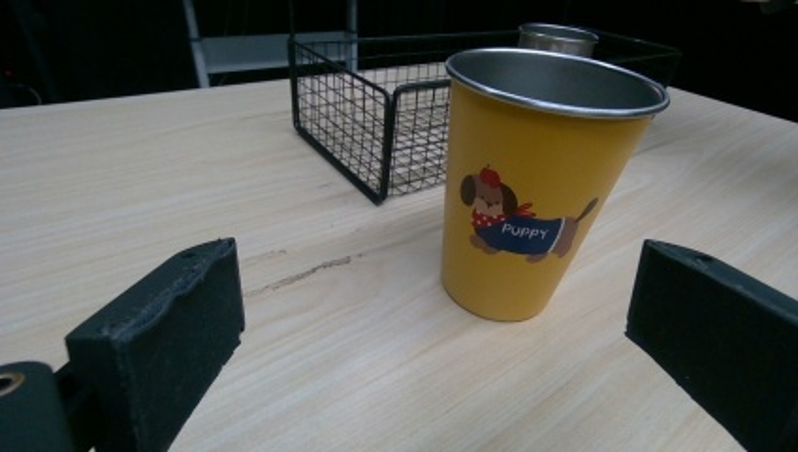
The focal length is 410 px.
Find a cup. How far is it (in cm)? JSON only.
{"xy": [541, 185], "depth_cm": 15.0}
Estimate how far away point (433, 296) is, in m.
0.22
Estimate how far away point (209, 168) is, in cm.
30.8
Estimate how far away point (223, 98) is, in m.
0.43
